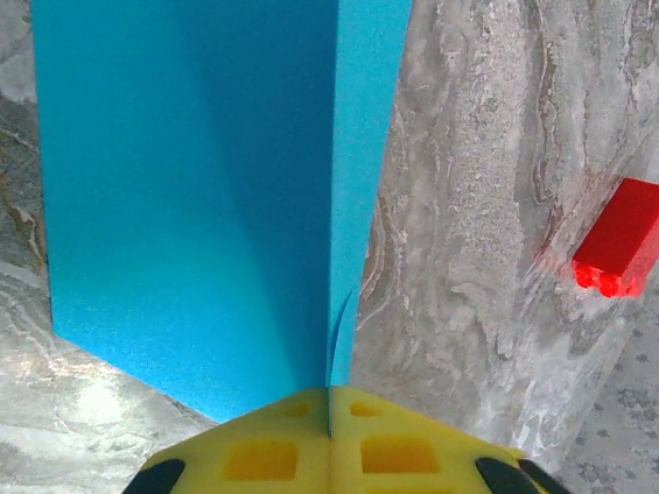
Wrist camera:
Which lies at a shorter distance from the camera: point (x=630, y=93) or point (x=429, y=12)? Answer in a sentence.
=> Of point (x=630, y=93) and point (x=429, y=12), the one in front from the camera's view is point (x=429, y=12).
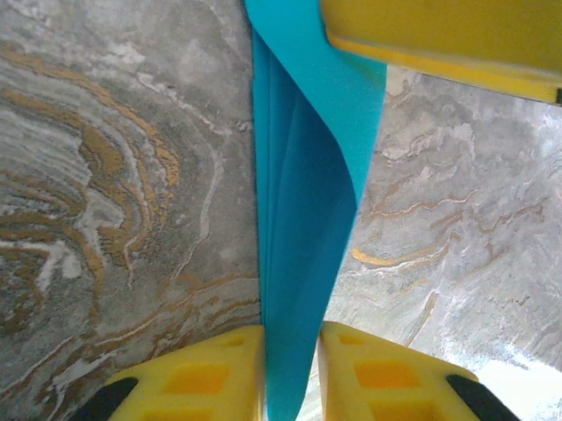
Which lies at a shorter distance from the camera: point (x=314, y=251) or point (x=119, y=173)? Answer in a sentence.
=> Of point (x=314, y=251) and point (x=119, y=173), the one in front from the camera's view is point (x=119, y=173).
